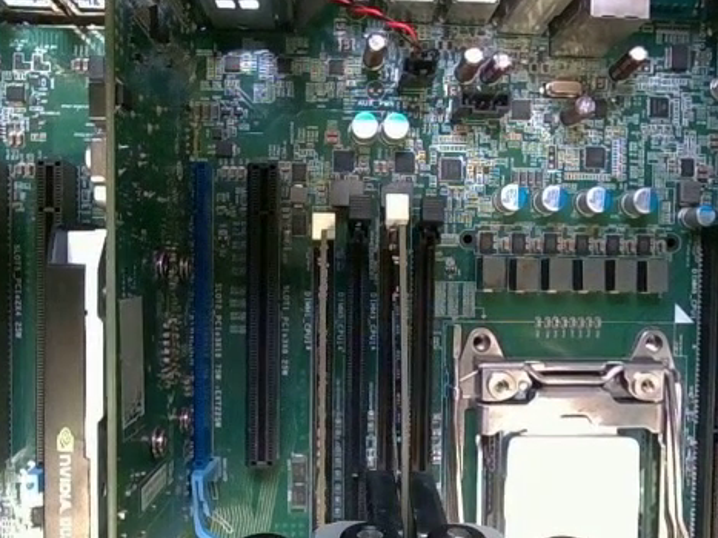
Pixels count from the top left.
If I drew a straight line from pixel (149, 440) to the CPU socket near (571, 468), how long would it be? Report lengths in m. Digits only. -> 0.125
dist pixel (248, 80) to pixel (692, 54)? Report lengths in m. Digits only. -> 0.142
Which of pixel (48, 488) and the CPU socket near (571, 468) is at the front, depth-wise? -> pixel (48, 488)
